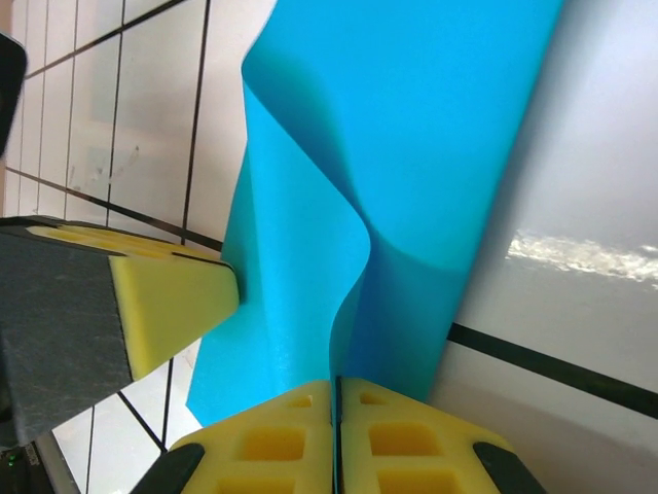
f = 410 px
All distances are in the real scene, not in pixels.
The spot at column 180, row 189 and the spot at column 282, row 253 sit about 79 mm from each other.
In this photo, of the spot at column 168, row 69 and the spot at column 299, row 80, the more distant one is the spot at column 168, row 69.
Depth comparison of the spot at column 180, row 189 and the spot at column 282, row 253: the farther is the spot at column 180, row 189.
The image puts the spot at column 256, row 410 at a depth of 75 mm.
Straight-line distance, the spot at column 299, row 80 to the spot at column 138, row 294: 76 mm.
The distance between the camera and the spot at column 138, row 294 comes out to 111 mm.
The depth of the spot at column 503, row 84 is 79 mm.
The 3D distance between the spot at column 503, row 84 and the spot at column 168, row 69 comes to 160 mm.
